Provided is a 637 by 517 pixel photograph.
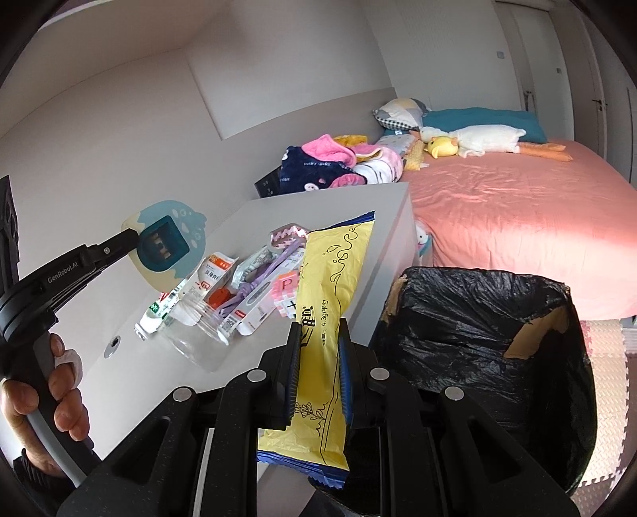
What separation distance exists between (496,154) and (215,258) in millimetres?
1574

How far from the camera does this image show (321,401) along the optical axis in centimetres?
9.7

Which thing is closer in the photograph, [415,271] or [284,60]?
[415,271]

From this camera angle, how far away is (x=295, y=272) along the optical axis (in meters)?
0.29

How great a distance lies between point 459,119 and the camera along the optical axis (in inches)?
52.25

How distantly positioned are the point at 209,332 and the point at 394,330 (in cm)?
29.0

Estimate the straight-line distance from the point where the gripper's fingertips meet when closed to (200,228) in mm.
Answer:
176

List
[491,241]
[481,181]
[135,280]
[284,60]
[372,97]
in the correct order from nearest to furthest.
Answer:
[135,280] → [491,241] → [284,60] → [481,181] → [372,97]

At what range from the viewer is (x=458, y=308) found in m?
0.38

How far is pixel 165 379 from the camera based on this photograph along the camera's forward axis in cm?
26.6

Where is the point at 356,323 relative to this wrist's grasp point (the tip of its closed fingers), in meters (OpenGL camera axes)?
(0.042, -0.028, -0.145)

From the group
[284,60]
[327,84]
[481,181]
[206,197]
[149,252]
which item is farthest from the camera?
[327,84]

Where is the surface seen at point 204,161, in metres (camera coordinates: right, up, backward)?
(-0.320, 0.295, -0.584)

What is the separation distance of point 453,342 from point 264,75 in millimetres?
1039

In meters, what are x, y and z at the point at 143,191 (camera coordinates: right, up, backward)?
(-0.417, 0.179, -0.449)

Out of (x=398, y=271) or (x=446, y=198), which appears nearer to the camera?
(x=398, y=271)

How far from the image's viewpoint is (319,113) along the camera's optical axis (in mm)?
1012

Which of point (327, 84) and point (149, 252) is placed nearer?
point (149, 252)

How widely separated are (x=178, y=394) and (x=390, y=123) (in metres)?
2.01

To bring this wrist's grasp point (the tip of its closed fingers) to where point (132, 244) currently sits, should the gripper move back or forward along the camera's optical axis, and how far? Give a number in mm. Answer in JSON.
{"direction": "forward", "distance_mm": 32}

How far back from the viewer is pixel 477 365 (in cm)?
38.6

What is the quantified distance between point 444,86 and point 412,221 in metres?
2.65

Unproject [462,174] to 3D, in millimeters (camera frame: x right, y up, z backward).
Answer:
(718, 464, -1011)

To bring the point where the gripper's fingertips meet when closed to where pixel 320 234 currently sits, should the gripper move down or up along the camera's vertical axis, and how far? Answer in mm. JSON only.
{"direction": "up", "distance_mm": 55}

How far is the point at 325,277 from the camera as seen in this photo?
125 mm

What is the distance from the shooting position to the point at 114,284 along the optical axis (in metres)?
0.41

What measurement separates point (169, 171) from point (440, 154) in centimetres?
140.6
